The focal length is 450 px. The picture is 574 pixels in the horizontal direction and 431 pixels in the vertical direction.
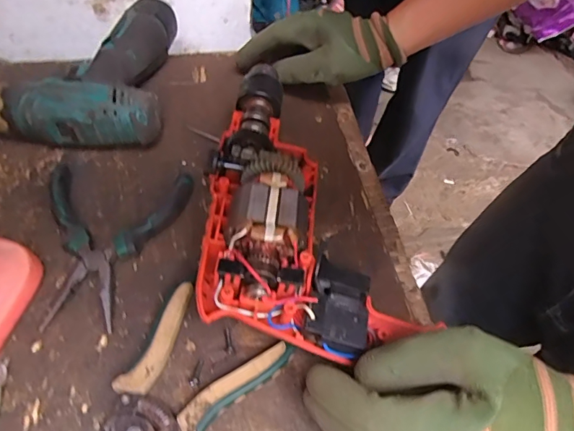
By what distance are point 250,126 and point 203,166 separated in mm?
66

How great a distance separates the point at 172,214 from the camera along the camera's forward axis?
36.7 cm

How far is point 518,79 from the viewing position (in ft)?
6.155

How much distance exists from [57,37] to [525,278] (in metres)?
0.642

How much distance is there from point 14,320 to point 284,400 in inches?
7.48

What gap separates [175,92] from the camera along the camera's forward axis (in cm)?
48.2

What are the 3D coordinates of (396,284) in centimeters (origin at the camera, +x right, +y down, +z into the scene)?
(8.9, 5.6, 36.1)

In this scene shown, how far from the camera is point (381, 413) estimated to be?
0.750 feet

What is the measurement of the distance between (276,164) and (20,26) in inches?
16.03

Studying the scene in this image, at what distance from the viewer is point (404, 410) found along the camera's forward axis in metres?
0.226

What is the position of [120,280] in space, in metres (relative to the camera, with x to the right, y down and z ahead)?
(-0.126, 0.049, 0.337)

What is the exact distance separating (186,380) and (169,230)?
12.5cm

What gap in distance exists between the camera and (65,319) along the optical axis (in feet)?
1.027

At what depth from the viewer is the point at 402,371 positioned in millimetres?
250

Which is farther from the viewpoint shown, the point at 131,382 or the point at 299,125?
the point at 299,125

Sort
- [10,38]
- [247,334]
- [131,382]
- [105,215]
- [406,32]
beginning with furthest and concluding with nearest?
[10,38]
[406,32]
[105,215]
[247,334]
[131,382]

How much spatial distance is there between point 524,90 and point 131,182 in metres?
1.928

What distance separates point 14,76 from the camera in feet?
1.630

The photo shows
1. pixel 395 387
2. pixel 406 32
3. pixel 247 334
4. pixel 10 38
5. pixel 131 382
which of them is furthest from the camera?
pixel 10 38

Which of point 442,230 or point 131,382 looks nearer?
point 131,382

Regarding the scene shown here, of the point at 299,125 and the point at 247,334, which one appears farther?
the point at 299,125

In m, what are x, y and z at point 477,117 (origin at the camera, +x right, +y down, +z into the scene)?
(0.762, -0.390, 1.779)

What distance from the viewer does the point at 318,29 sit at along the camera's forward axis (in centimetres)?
43.9
